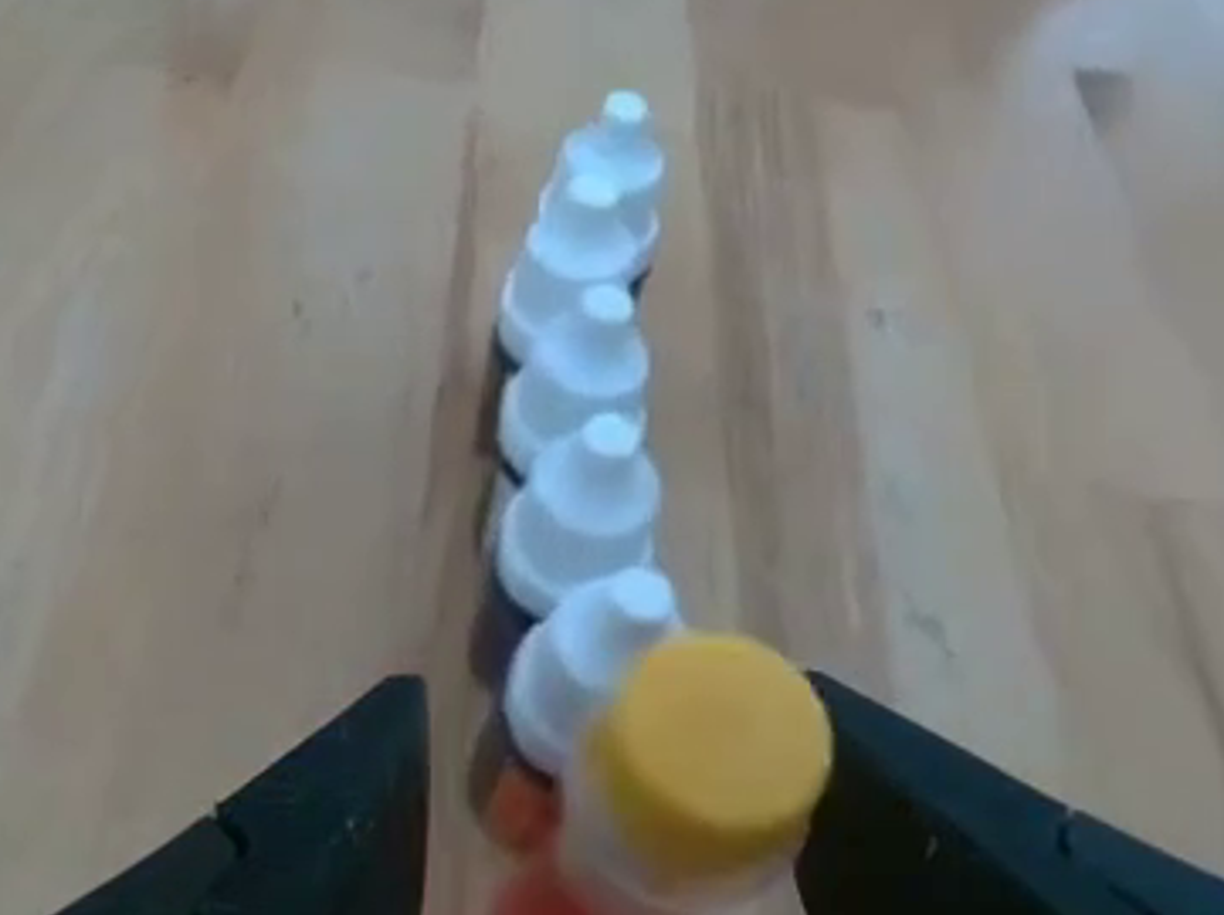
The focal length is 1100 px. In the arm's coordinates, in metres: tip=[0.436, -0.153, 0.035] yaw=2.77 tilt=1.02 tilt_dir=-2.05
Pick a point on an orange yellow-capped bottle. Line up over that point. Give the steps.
Orange yellow-capped bottle: pixel (639, 831)
Spot straight below the gripper: (595, 710)
Gap right in the picture ≈ -0.003 m
Gap up in the picture ≈ -0.022 m
Picture right, in the arm's axes = (cos(yaw), sin(yaw)) = (cos(2.77), sin(2.77)) = (-0.932, 0.363)
Picture up, in the arm's axes = (-sin(yaw), cos(yaw)) = (-0.363, -0.932)
Move = gap right * picture right + gap up * picture up = -0.003 * (-0.932, 0.363) + (-0.022) * (-0.363, -0.932) = (0.011, 0.019) m
Goal = tip + move = (0.436, -0.153) + (0.011, 0.019) = (0.447, -0.134) m
Length of the move = sqrt(0.011^2 + 0.019^2) = 0.022 m
Lined up before the move (within 0.02 m)? 0.022 >= 0.02, so no
